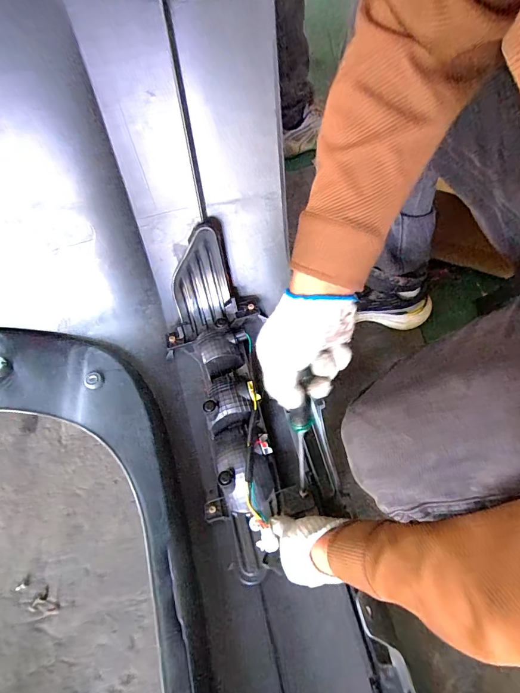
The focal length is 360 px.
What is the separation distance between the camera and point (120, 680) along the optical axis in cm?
49.8

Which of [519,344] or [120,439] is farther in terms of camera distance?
[120,439]

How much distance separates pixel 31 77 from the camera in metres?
0.48

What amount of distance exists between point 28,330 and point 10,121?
0.31 meters

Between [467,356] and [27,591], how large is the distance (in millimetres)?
712

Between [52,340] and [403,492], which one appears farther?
[52,340]

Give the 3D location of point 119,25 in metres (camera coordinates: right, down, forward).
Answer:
(-0.183, -0.418, 0.469)

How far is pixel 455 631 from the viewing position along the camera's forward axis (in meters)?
0.30

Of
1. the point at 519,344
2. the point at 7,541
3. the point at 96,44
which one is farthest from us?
the point at 7,541

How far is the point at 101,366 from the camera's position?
1.982 ft

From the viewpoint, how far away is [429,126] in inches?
11.69

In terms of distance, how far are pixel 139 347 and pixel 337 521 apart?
0.43 m

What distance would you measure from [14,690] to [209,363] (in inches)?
20.68

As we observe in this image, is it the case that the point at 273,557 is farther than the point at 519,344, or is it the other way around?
the point at 273,557

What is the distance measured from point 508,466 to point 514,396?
59 millimetres

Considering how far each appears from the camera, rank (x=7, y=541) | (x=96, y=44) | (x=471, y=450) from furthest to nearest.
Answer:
(x=7, y=541)
(x=96, y=44)
(x=471, y=450)

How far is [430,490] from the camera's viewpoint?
0.32 m

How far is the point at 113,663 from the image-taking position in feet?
1.67

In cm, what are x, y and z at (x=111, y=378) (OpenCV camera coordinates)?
(-24.7, 5.3, 59.9)

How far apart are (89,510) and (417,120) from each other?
2.289ft

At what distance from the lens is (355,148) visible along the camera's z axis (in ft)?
0.99

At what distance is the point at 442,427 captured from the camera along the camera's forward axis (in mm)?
321

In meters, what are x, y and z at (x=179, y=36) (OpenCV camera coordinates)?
(-0.107, -0.412, 0.479)
